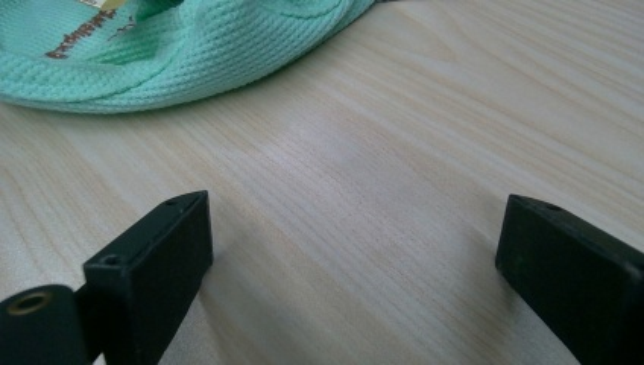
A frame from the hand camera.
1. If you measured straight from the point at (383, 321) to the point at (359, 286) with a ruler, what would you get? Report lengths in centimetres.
1.1 cm
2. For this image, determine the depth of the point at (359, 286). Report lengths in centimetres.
9.6 cm
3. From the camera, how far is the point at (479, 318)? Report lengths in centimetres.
9.1 cm
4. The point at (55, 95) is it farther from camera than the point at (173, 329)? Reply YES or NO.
YES
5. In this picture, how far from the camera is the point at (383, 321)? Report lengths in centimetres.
9.1 cm
